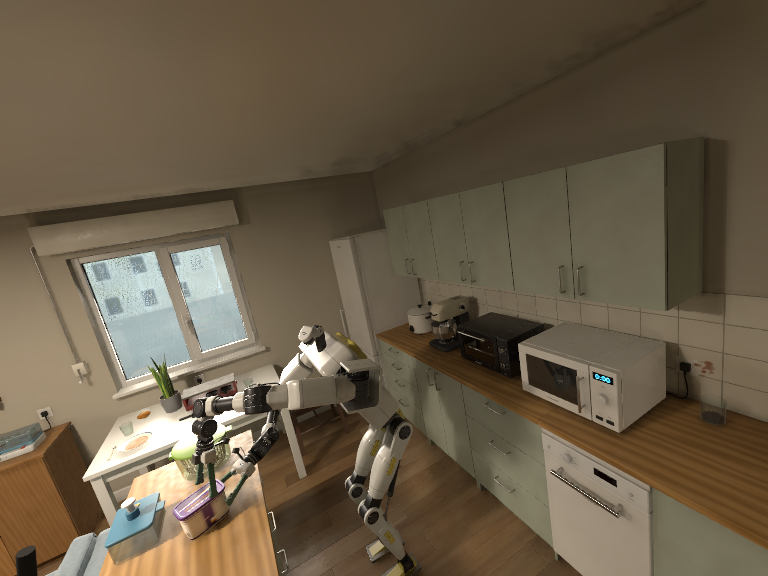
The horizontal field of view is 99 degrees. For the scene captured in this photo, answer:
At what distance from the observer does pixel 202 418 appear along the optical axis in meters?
1.317

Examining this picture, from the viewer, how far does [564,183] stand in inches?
57.72

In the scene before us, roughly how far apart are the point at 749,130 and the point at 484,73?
3.199 ft

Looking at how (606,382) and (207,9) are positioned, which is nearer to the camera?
(207,9)

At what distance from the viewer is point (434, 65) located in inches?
49.79

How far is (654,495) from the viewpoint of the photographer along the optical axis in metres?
1.188

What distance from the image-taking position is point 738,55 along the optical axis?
1.125m

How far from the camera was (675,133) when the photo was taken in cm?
132.1

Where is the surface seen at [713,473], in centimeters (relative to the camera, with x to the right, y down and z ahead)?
(114.8, 64.6, 113.6)

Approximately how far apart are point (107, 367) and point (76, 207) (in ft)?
4.331

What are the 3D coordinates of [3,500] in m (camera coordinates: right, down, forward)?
(-2.560, 1.430, 2.194)

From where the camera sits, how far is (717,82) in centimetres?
118.4

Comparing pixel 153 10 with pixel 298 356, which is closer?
pixel 153 10

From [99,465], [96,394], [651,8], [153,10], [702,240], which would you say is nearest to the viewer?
[153,10]

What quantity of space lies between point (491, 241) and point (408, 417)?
1.904 metres

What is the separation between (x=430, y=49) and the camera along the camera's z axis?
3.713 ft

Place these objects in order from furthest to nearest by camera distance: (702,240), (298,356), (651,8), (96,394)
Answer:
(96,394) > (298,356) > (702,240) > (651,8)

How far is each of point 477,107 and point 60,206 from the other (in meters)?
3.051

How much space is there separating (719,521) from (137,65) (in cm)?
217.3

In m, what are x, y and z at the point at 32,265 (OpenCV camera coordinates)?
(-2.675, -0.171, 2.482)

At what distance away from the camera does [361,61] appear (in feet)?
3.682

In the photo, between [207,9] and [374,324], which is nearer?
[207,9]

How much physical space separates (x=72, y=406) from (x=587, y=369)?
3.715m
